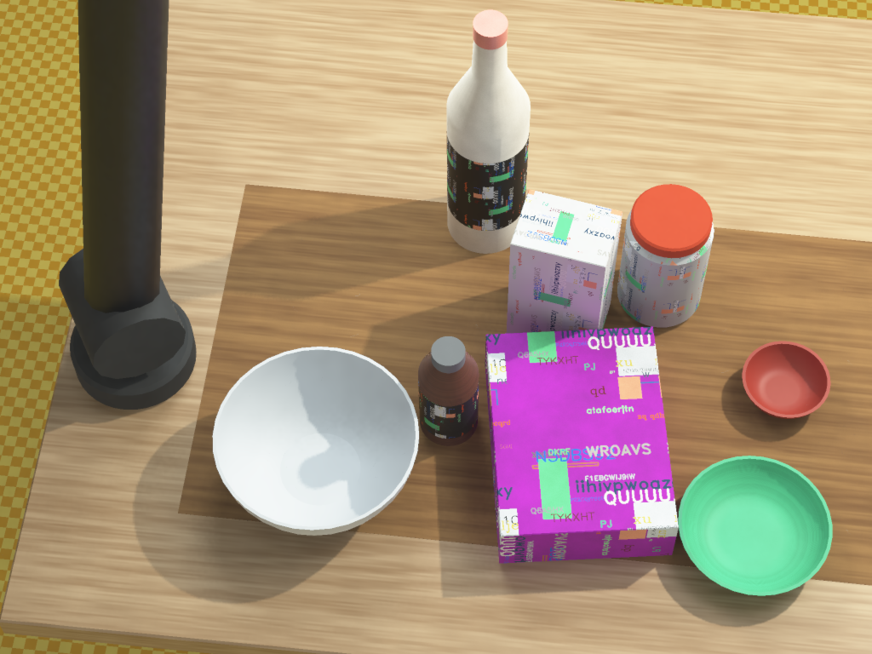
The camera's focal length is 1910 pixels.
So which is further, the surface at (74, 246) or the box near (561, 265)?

surface at (74, 246)

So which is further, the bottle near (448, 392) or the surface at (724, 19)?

surface at (724, 19)

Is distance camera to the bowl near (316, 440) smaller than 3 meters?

Yep

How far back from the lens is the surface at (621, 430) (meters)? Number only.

1.70

